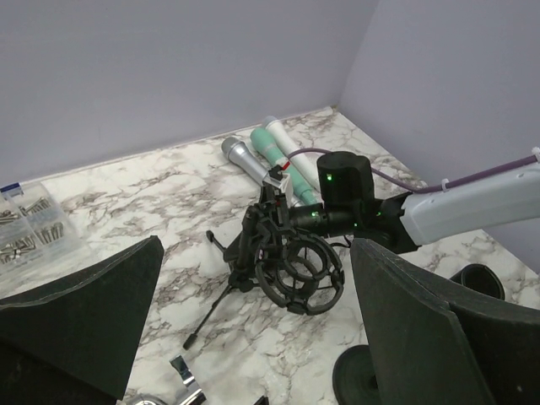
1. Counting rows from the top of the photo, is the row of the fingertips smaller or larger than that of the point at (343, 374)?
Smaller.
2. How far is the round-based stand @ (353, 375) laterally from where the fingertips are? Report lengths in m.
Right: 0.118 m.
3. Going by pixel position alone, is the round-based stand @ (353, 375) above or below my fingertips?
Below.
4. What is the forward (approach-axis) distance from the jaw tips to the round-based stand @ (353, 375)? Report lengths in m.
Roughly 0.030 m.
